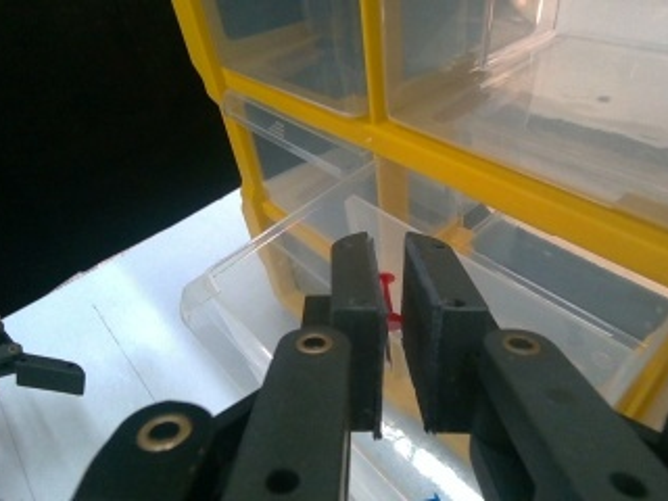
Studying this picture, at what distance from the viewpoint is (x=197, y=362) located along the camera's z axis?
0.37m

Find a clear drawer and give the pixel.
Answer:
(322, 259)

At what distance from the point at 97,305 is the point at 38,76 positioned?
790 mm

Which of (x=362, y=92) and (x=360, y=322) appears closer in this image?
(x=360, y=322)

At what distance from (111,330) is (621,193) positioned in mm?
408

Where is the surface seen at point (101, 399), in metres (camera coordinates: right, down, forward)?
(-0.183, 0.117, 0.359)

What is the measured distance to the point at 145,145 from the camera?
1.16 meters

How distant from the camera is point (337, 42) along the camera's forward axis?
0.606ft

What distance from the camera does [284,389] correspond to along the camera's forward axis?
6.1 centimetres

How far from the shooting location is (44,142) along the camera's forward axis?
1.04 metres

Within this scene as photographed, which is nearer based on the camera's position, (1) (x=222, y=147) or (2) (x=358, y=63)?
(2) (x=358, y=63)

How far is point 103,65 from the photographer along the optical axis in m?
1.03

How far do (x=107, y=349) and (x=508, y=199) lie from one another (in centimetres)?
36.8

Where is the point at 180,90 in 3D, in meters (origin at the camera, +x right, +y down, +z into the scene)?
(-0.384, -0.401, 1.146)

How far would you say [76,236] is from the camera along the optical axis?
3.852ft

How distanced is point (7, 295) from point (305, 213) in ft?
4.09

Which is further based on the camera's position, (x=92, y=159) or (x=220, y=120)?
(x=220, y=120)

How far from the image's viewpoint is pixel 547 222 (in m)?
0.14
